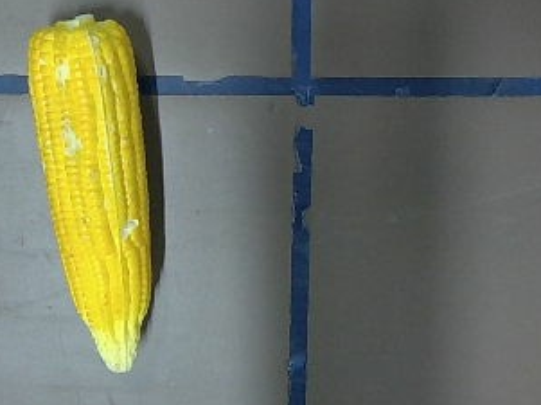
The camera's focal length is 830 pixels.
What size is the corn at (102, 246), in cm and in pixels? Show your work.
Physical span ≈ 18.3 cm
Edge pixels: (74, 18), (118, 372)
Apparent span = √((118 − 74)² + (372 − 18)²) = 357 px
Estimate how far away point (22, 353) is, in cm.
46.3
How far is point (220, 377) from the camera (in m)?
0.468
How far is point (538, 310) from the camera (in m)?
0.466
